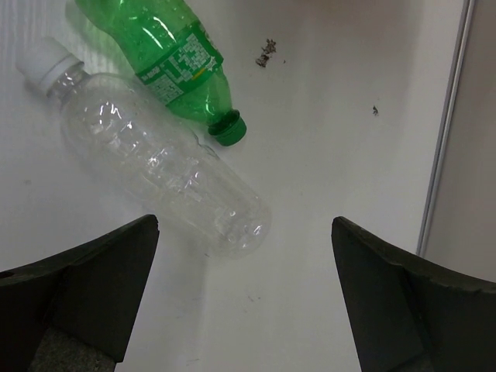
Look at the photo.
To be level with the green bottle at (174, 50), the gripper must still advance 11.5 centimetres.
Seen from the wrist camera, the green bottle at (174, 50) is offset from the fingertips by 4.8 centimetres to the left.
